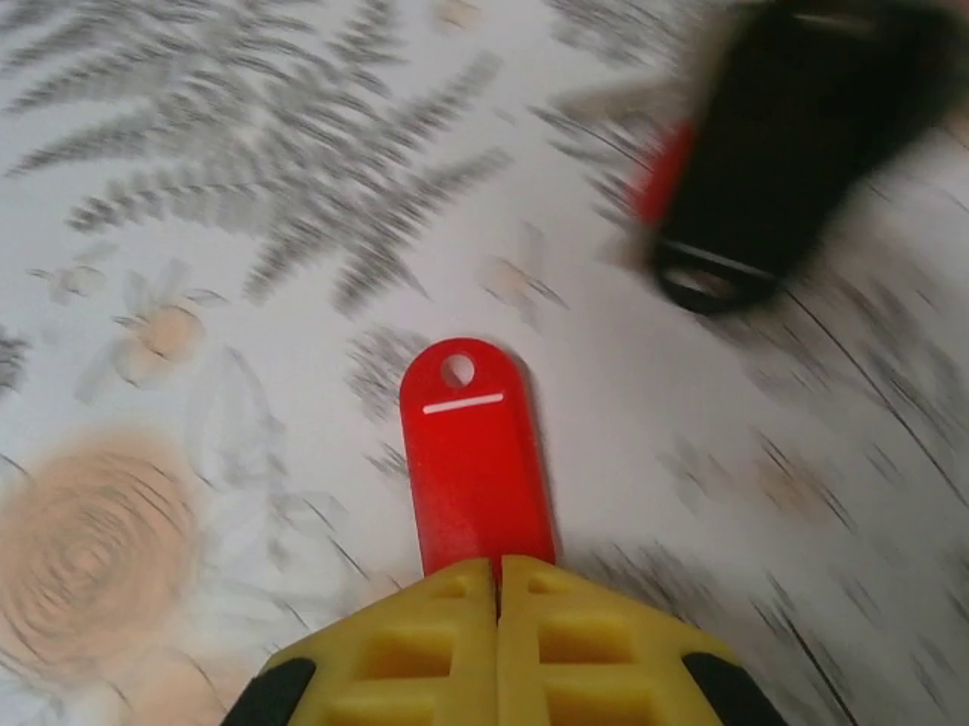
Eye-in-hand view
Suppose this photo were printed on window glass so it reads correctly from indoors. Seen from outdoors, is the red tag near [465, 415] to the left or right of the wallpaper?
left
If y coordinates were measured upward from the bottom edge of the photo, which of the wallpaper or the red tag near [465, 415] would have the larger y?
the wallpaper
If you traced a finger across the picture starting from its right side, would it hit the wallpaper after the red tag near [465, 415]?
yes
